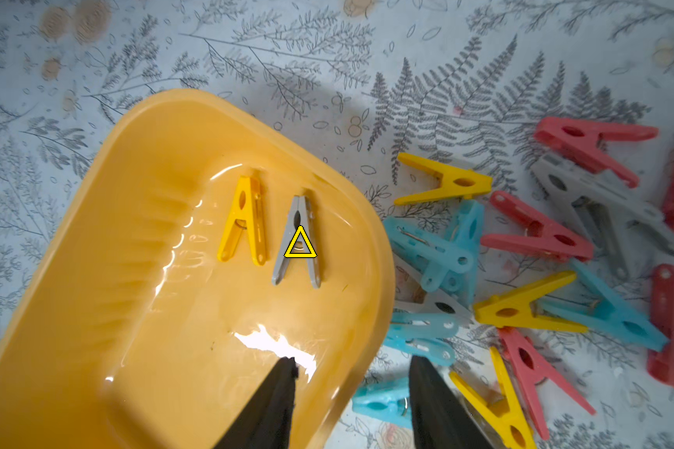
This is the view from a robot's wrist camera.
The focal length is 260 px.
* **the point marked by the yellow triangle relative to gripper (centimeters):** left 3.5; up 0.1; forward 8.4
